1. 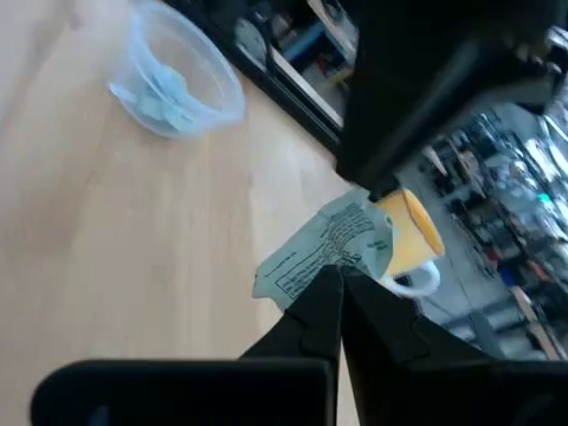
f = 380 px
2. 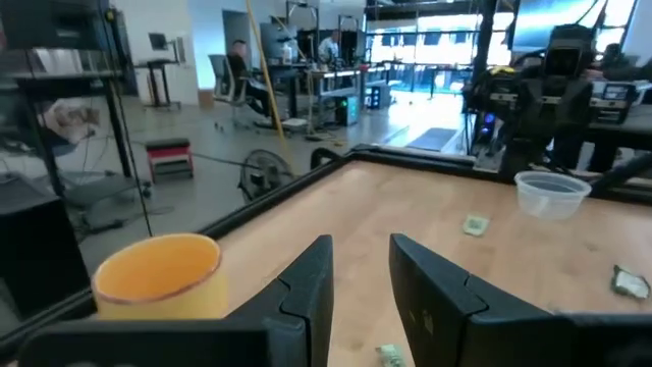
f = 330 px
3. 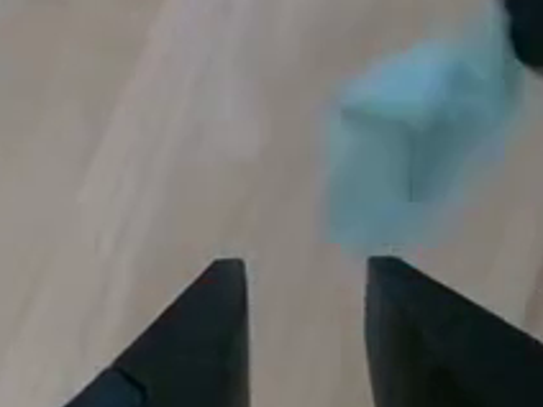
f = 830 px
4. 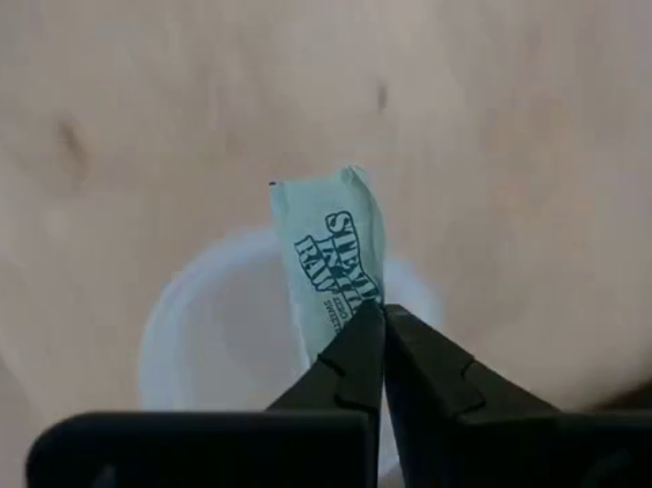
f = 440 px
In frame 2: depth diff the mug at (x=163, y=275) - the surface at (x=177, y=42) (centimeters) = -453.4
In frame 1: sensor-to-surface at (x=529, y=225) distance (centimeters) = 396.1
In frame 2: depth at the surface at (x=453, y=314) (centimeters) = 6.4
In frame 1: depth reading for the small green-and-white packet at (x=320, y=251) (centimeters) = 11.4
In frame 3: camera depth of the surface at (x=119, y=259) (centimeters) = 24.7
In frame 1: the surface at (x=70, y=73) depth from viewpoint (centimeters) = 26.4
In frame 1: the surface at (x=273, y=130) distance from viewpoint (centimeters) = 49.0
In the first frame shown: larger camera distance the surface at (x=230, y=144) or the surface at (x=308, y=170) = surface at (x=308, y=170)
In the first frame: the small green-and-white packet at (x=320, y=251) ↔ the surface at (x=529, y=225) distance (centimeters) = 465.6
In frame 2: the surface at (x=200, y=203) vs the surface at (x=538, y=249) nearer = surface at (x=538, y=249)
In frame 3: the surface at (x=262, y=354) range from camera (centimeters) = 25.0
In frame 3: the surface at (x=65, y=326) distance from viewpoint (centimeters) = 24.5
